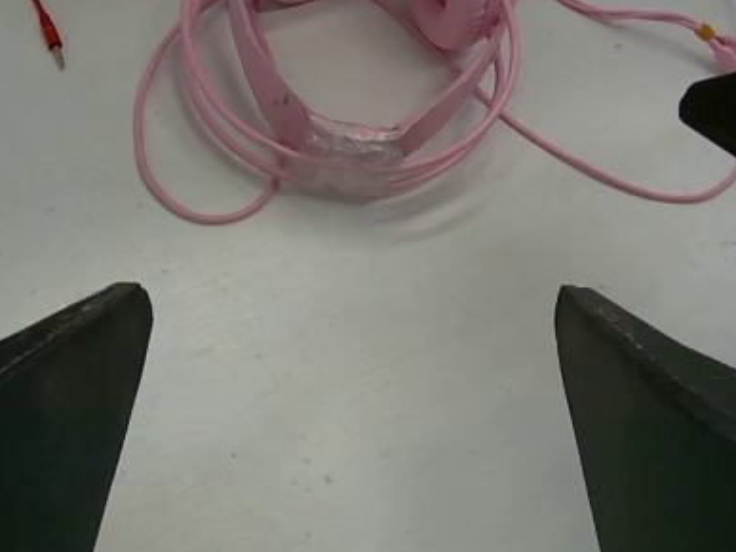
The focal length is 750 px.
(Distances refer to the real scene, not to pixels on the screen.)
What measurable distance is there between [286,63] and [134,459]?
0.779 feet

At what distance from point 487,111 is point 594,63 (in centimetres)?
10.1

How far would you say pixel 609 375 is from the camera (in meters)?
0.115

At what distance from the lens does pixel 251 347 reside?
34.6 centimetres

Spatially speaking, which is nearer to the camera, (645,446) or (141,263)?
(645,446)

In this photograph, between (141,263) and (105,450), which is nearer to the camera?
(105,450)

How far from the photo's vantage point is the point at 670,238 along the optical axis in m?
0.437

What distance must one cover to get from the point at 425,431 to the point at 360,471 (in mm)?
36

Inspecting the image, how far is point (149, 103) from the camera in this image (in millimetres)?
396

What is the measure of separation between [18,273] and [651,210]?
0.346 meters

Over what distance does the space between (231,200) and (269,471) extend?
136mm

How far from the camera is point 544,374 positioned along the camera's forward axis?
0.374m

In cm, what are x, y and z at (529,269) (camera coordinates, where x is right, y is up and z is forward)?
(8.7, 0.4, 40.3)

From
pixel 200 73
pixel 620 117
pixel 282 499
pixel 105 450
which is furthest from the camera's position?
pixel 620 117

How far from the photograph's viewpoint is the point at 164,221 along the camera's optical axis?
36.5 cm

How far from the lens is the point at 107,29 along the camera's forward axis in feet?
1.353

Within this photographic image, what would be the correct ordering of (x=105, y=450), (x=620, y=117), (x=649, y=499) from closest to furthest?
(x=649, y=499) < (x=105, y=450) < (x=620, y=117)

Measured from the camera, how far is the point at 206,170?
0.384 m

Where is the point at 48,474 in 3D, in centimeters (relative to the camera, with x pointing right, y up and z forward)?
(-4.7, -2.9, 11.2)

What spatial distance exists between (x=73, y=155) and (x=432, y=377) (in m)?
0.209

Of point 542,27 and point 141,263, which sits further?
point 542,27

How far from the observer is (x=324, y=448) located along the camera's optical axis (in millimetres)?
332

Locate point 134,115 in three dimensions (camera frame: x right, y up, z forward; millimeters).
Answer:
(-123, 85, 389)
